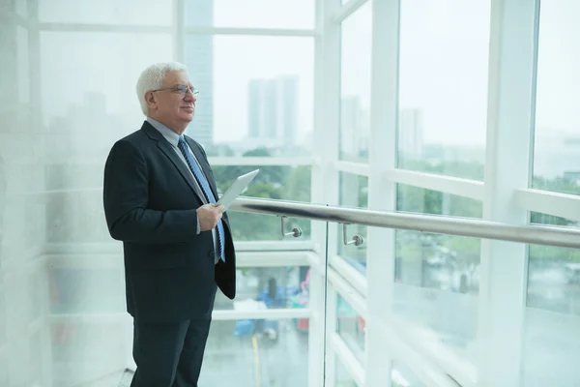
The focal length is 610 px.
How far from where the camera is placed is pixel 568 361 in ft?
8.00

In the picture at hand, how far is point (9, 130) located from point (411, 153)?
311 cm

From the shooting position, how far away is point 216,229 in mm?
2381

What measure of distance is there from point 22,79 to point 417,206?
2.95 meters

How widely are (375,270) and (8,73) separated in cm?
335

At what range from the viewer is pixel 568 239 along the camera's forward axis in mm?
1725

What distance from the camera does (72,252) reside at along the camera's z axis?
2906 mm

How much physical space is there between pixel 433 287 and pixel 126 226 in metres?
2.61

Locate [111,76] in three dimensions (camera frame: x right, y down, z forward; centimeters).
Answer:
(-97, -64, 333)

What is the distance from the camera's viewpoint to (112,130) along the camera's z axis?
3436 millimetres

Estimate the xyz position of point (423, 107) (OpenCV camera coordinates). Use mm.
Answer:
(959, -613, 4375)

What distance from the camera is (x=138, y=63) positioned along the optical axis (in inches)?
147

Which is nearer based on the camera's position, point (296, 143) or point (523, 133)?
point (523, 133)

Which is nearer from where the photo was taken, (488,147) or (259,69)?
(488,147)

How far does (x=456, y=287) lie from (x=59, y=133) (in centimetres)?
244

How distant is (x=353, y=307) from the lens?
17.3 feet

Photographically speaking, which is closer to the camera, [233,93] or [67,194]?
[67,194]

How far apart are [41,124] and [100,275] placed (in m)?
1.04

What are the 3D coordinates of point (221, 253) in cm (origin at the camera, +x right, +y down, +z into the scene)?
(-27, 24, 239)

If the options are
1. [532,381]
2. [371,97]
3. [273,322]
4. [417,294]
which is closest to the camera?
[532,381]

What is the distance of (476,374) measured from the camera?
123 inches

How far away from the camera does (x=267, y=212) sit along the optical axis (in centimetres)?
262

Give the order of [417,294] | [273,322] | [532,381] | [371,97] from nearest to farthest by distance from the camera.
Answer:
[532,381]
[417,294]
[371,97]
[273,322]
